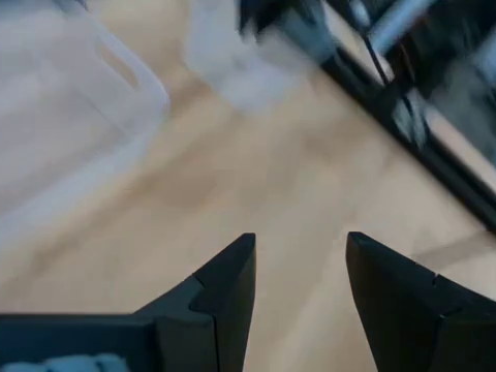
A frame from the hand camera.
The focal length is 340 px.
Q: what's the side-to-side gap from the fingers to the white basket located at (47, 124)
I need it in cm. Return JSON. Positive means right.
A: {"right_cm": -21}
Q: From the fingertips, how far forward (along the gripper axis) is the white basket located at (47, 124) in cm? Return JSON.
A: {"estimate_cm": 21}
